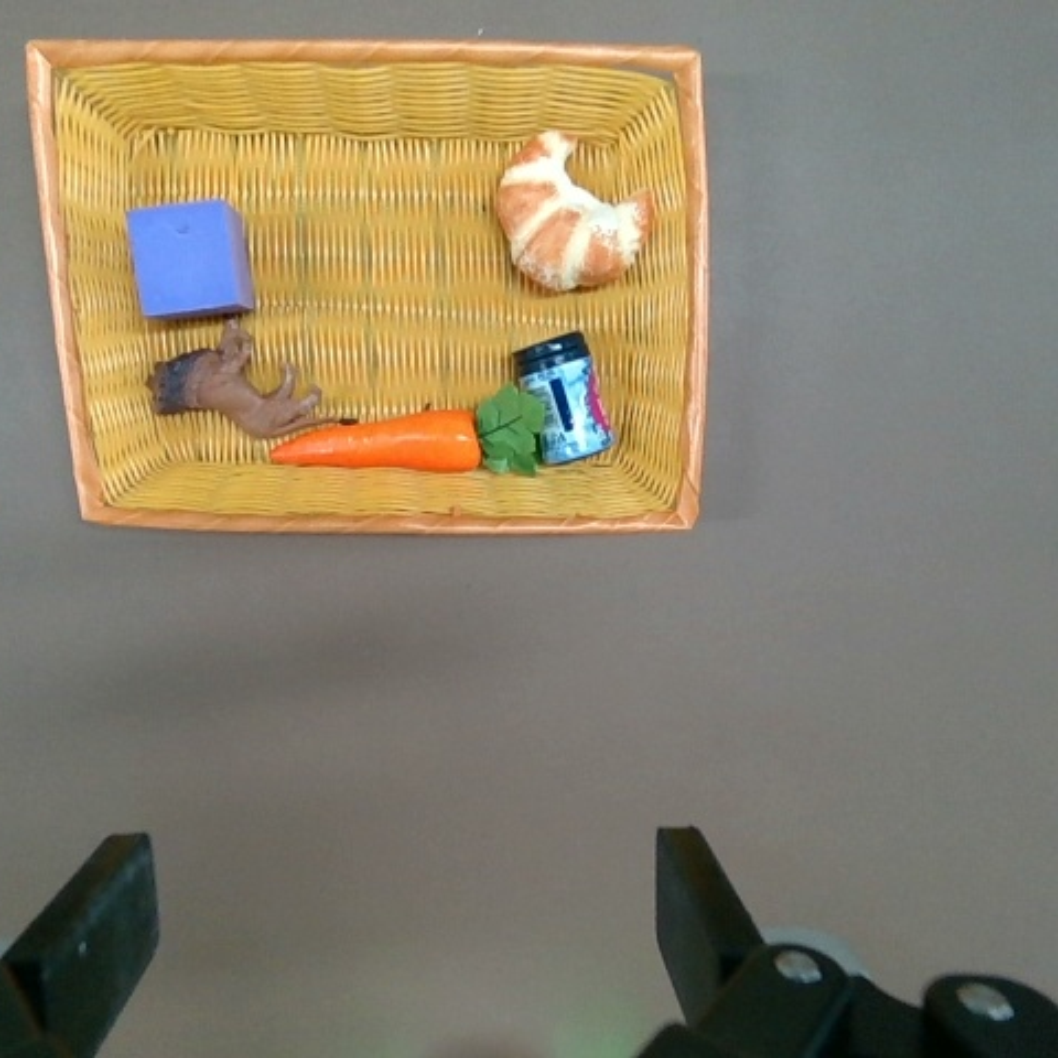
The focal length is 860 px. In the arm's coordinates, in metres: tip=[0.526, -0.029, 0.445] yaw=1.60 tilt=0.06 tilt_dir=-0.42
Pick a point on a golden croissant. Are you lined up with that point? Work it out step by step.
Golden croissant: pixel (571, 241)
Going straight down, the gripper lands at: (458, 523)
Gap right in the image ≈ 0.072 m
Gap up in the image ≈ 0.174 m
Image right, in the arm's axes = (cos(yaw), sin(yaw)) = (cos(1.60), sin(1.60)) = (-0.029, 1.000)
Image up, in the arm's axes = (-sin(yaw), cos(yaw)) = (-1.000, -0.029)
Move = gap right × image right + gap up × image up = 0.072 × (-0.029, 1.000) + 0.174 × (-1.000, -0.029) = (-0.176, 0.067) m
Target = tip + move = (0.526, -0.029) + (-0.176, 0.067) = (0.350, 0.038) m
Length of the move = √((-0.176)² + 0.067²) = 0.188 m
Lined up (within 0.02 m)? 0.188 ≥ 0.02, so no
